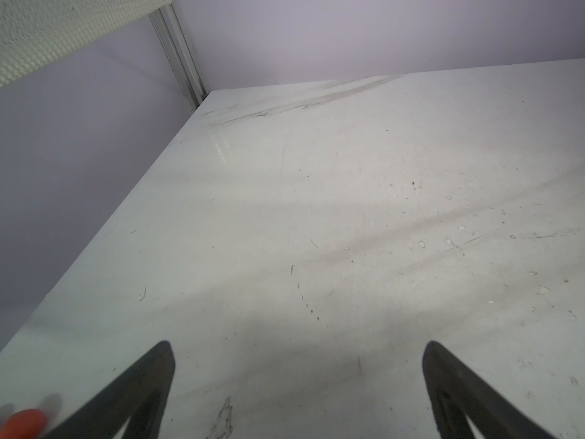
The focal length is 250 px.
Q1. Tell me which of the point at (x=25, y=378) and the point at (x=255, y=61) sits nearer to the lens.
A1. The point at (x=25, y=378)

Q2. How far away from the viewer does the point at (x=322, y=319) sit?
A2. 6.2 inches

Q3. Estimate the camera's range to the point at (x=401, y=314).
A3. 6.0 inches

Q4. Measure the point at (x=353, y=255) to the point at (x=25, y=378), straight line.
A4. 9.3 inches

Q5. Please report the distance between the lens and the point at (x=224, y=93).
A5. 16.2 inches

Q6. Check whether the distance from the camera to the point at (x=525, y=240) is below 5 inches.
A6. No

